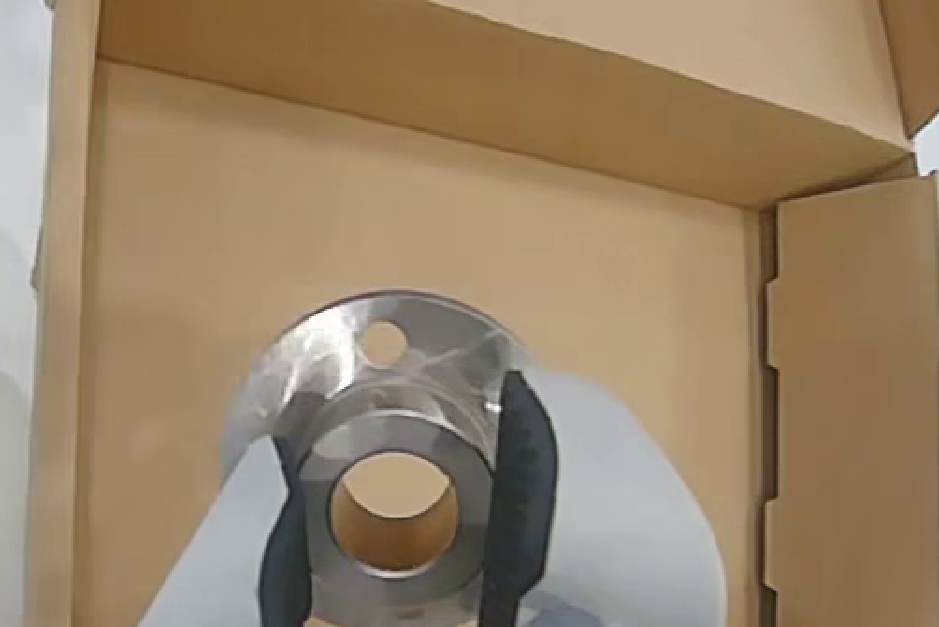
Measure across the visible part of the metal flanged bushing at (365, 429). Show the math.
True size ~ 4.8 cm
Edges: (332, 622), (390, 292)
Size in pixels = sqrt((390 - 332)**2 + (622 - 292)**2) = 335 px
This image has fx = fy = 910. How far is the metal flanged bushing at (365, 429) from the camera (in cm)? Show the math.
Depth = focal length * true size / size in pixels = 910 * 4.8 / 335 = 13.0 cm
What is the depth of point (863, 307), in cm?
35.8
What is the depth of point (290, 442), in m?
0.117
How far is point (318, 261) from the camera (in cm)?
31.2
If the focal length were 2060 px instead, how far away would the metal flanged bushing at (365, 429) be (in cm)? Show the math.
Depth = focal length * true size / size in pixels = 2060 * 4.8 / 335 = 29.5 cm
